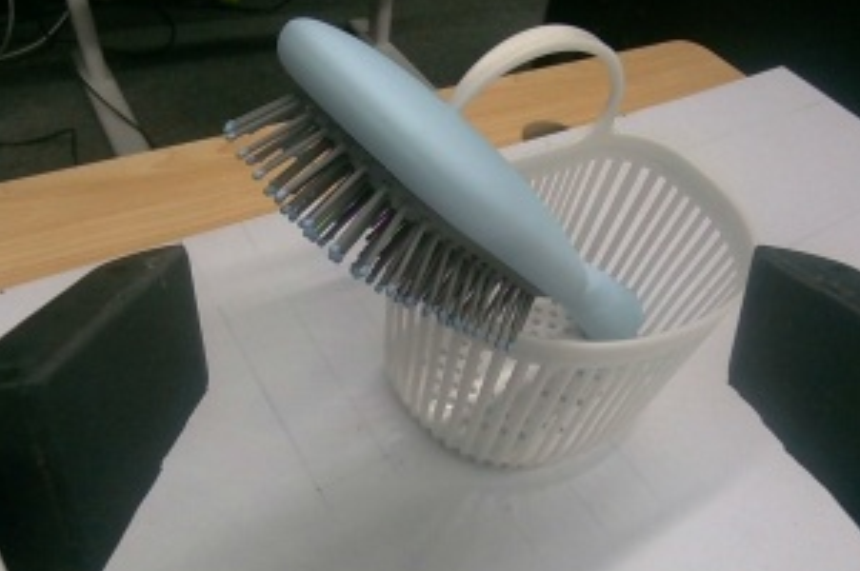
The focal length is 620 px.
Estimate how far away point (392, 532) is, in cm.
23.2
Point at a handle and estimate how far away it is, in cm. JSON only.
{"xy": [550, 38], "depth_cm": 20.1}
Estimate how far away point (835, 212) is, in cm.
41.6
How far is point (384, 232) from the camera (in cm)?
13.2
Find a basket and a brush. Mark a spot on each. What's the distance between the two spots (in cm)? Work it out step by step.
Basket: at (524, 406), depth ≈ 21.1 cm
Brush: at (392, 184), depth ≈ 12.5 cm
Difference in the image plane ≈ 7.0 cm
Depth difference = 21.1 - 12.5 = 8.6 cm
Total distance = √(difference in the image plane² + depth difference²) = √(7.0² + 8.6²) = 11.1 cm
